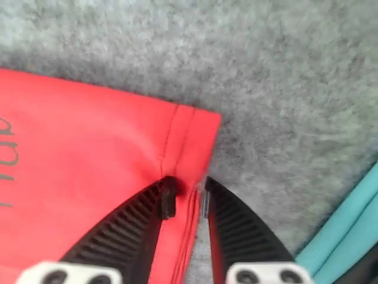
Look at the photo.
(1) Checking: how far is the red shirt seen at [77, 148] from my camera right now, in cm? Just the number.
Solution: 11.3
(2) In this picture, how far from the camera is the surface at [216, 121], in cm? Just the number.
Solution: 10.7
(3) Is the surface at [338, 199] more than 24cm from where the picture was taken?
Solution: no
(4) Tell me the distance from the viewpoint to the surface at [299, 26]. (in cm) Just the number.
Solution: 9.0
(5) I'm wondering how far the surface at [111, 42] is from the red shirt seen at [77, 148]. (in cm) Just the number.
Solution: 4.7
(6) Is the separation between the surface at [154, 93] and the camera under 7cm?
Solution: no
